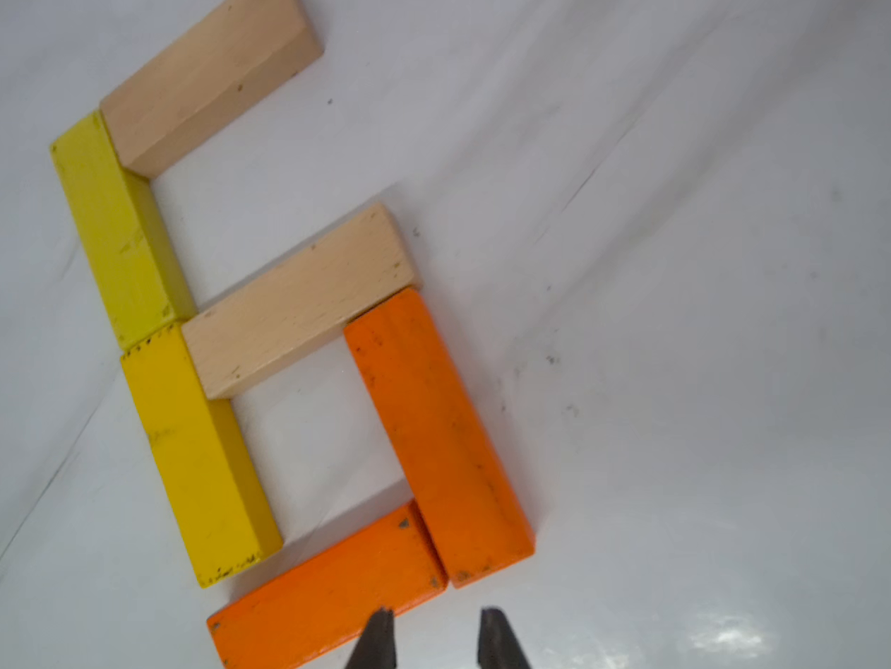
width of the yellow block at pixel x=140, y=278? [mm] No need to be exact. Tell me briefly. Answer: I'd put it at 31 mm.
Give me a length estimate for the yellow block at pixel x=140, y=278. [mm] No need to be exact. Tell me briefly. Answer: 88 mm end to end.
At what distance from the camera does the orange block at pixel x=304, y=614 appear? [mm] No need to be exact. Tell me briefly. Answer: It's about 163 mm away.
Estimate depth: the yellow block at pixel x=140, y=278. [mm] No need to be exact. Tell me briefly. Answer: Looks like 182 mm.
